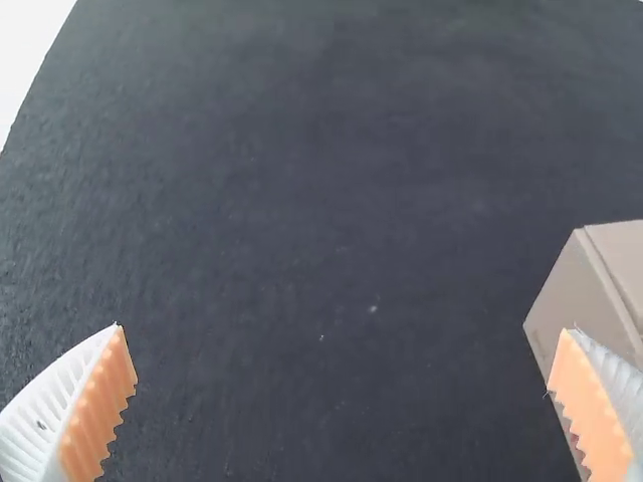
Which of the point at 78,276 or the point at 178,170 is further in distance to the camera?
the point at 178,170

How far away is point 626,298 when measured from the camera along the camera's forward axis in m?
0.227

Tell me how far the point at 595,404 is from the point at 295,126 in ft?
1.211

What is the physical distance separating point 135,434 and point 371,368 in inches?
5.30

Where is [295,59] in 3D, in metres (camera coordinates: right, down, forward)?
(-0.049, -0.183, 0.504)

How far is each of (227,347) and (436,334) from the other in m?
0.119

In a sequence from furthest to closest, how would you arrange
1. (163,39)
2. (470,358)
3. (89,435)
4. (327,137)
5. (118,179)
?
(163,39), (327,137), (118,179), (470,358), (89,435)

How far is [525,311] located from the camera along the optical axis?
0.330m

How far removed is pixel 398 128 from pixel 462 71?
5.17 inches

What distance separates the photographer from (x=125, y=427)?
0.846 ft

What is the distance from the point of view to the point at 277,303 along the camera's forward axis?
321 millimetres

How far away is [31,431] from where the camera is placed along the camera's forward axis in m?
0.084

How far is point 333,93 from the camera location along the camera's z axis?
0.468 meters

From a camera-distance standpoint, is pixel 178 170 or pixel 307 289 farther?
pixel 178 170

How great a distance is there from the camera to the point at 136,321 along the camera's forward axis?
0.302 meters

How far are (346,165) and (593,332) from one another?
0.227 meters

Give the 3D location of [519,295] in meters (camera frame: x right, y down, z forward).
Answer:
(0.110, 0.029, 0.339)

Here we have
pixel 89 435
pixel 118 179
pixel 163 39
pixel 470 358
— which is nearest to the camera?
pixel 89 435

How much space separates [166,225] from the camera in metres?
0.353

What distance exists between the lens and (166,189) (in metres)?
0.375

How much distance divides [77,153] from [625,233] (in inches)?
15.60

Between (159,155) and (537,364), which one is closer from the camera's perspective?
(537,364)

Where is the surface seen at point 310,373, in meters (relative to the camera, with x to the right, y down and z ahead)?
(-0.019, 0.066, 0.293)
